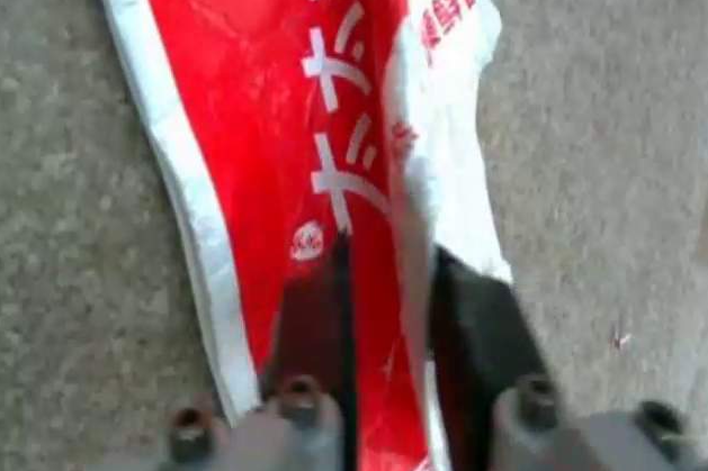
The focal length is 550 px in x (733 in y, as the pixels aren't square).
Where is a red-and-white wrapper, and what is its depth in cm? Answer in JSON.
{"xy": [305, 18], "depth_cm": 12.5}
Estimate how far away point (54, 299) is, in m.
0.10
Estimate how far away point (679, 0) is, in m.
0.29
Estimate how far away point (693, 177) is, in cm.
33.0
